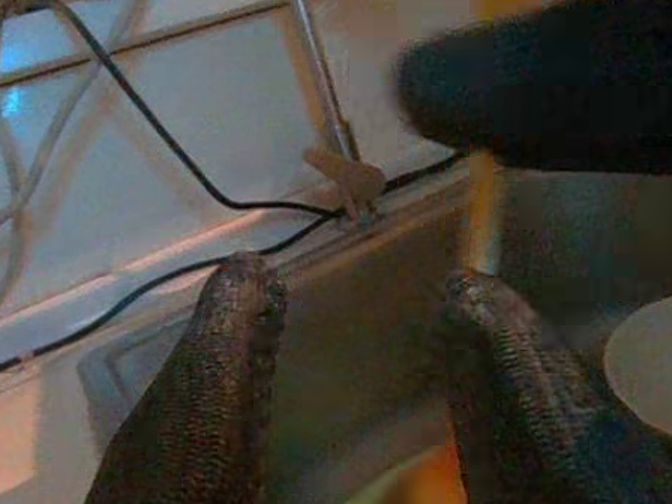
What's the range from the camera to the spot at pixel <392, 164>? Roughly 608 millimeters
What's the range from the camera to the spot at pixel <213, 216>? Roughly 526 millimeters
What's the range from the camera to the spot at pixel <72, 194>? Roughly 462 millimeters
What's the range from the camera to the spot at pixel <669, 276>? Roughly 536 millimeters
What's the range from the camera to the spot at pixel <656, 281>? Roughly 542 millimeters
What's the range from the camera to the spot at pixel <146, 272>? Roughly 496 millimeters
